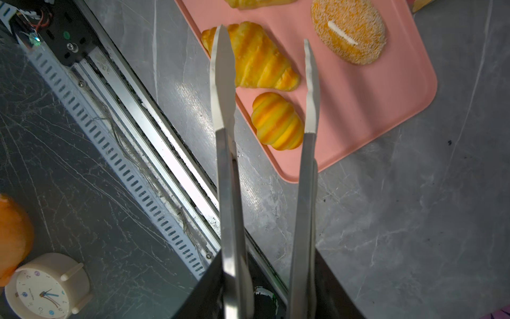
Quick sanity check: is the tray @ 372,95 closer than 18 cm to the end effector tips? No.
